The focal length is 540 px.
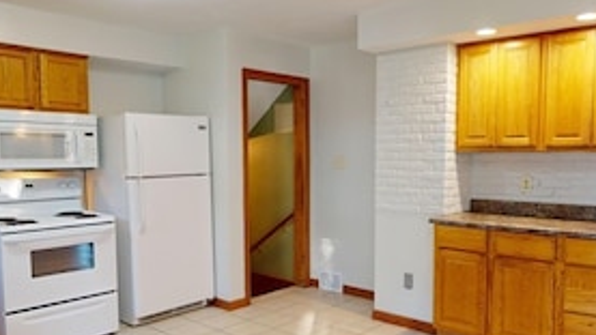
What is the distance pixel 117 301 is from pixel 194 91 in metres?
1.85

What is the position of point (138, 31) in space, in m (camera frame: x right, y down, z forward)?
(-1.26, -1.08, 4.51)

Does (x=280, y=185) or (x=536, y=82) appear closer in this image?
(x=536, y=82)

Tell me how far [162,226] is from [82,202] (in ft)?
2.38

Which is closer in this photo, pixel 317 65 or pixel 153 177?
pixel 153 177

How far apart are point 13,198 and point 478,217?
3.30m

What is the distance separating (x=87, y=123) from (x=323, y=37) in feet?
6.78

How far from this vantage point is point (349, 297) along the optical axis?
193 inches

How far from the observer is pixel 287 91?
568 centimetres

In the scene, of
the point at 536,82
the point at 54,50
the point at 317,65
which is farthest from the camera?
the point at 317,65

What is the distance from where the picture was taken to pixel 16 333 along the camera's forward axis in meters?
3.48

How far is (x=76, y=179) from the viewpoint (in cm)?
439

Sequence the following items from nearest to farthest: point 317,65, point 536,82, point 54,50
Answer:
point 536,82, point 54,50, point 317,65

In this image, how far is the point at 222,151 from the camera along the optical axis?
4.52 metres

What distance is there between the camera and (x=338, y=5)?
376cm

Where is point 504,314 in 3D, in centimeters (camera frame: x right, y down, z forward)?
(130, 93, 327)

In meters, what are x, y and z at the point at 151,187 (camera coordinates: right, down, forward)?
(-1.09, 0.17, 4.18)

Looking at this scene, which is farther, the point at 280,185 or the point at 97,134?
the point at 280,185

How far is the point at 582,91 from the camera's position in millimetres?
3205

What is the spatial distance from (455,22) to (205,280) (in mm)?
2804

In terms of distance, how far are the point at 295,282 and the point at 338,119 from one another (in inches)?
66.4

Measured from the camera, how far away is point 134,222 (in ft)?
13.4

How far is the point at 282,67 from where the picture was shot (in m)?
4.94
